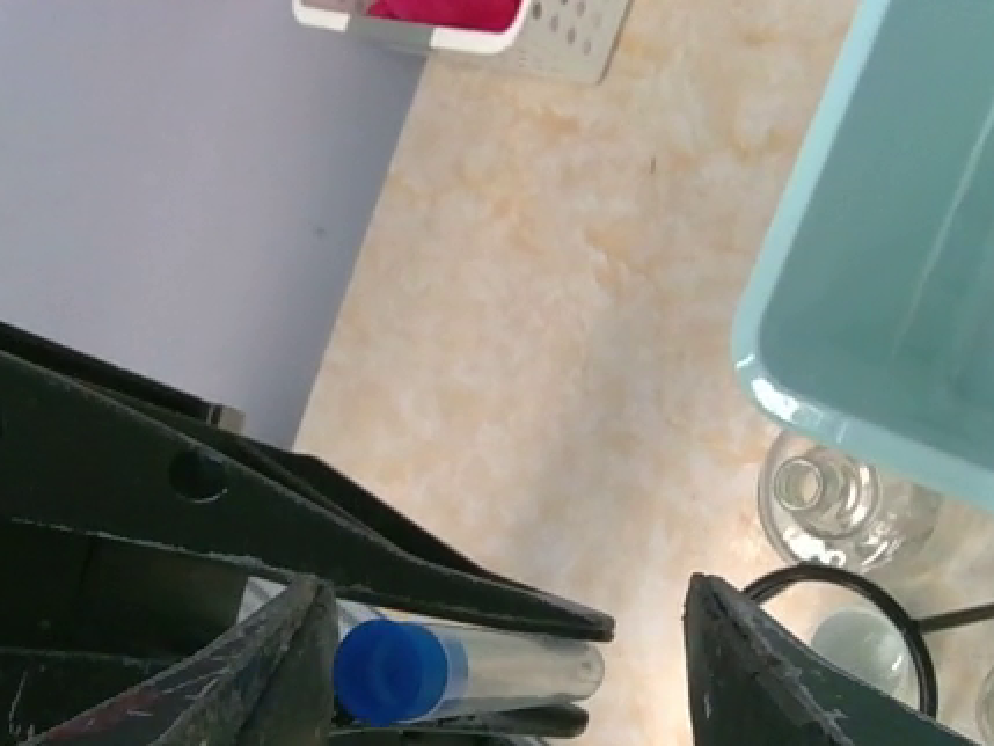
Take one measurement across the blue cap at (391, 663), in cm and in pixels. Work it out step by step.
Actual size ~ 1.5 cm
Edges: (391, 622), (391, 723)
Apparent size = 723 - 622 = 101 px
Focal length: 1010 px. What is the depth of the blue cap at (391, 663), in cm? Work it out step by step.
Depth = focal length * actual size / apparent size = 1010 * 1.5 / 101 = 15.0 cm
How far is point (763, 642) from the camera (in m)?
0.11
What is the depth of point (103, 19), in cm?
57.5
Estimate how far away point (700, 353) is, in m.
0.52
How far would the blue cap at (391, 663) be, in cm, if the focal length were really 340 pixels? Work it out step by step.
Depth = focal length * actual size / apparent size = 340 * 1.5 / 101 = 5.0 cm
